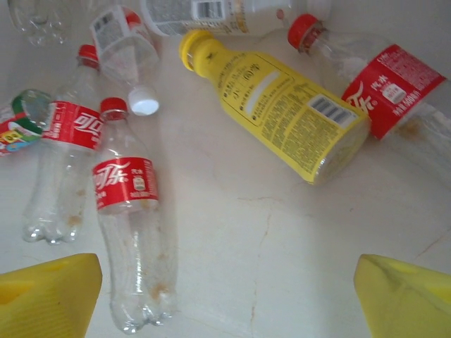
the yellow bottle at pixel [312, 129] lateral displacement from the gripper axis - right: 6.0cm
vertical error from the gripper axis to the white cap at pixel [143, 101], wrist view - up: 0.3cm
fingers to the white cap at pixel [143, 101] forward along the tool axis - 23.0cm
end effector approach offset of the yellow bottle at pixel [312, 129] - 12.0cm
